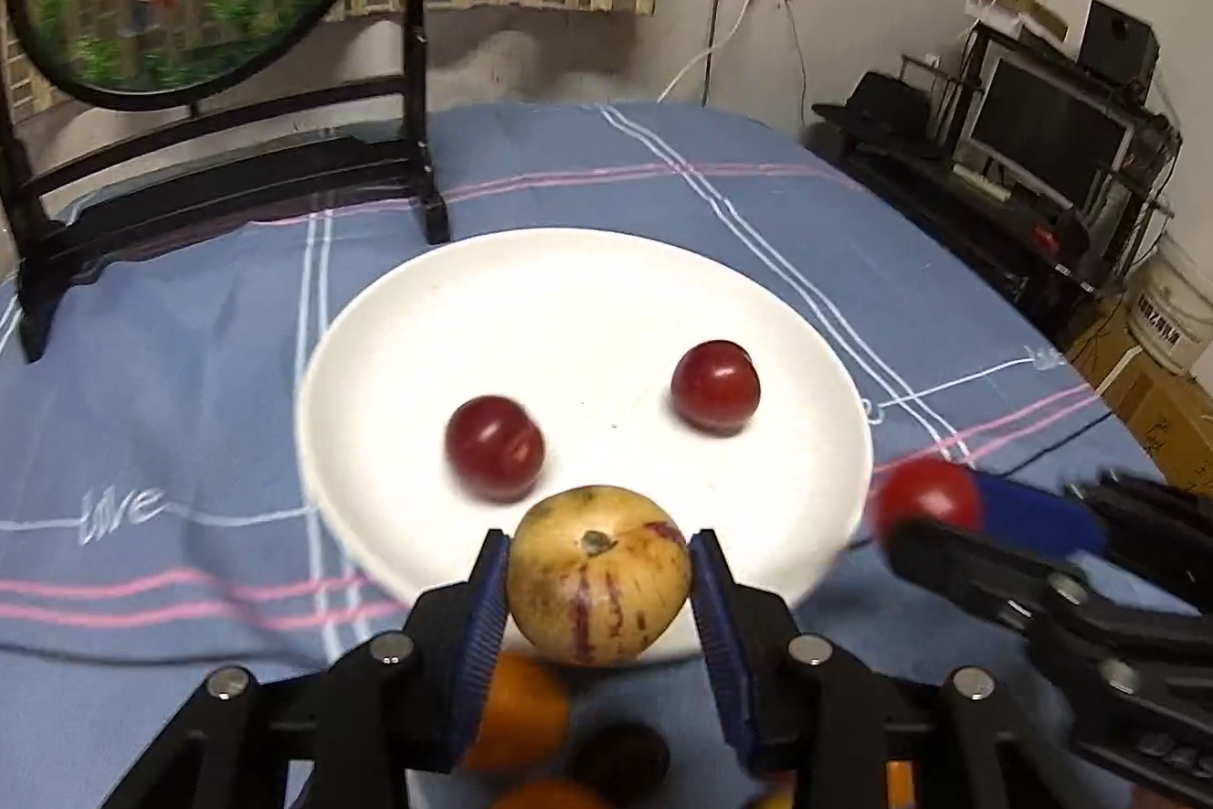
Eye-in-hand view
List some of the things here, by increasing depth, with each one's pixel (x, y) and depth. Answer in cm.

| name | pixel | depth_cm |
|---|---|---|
| small yellow fruit | [596, 574] | 10.3 |
| orange fruit | [525, 719] | 13.8 |
| dark purple fruit | [624, 763] | 14.2 |
| white plate | [588, 330] | 30.2 |

